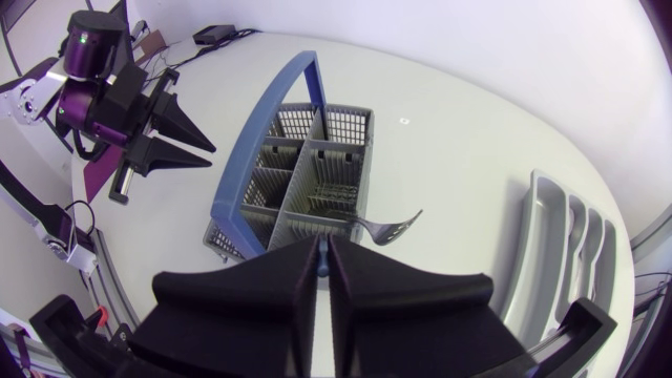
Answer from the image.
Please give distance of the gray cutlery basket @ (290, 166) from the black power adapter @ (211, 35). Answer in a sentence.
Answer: That's roughly 91.7 centimetres.
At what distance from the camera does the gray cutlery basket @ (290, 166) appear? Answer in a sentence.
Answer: That's 32.7 centimetres.
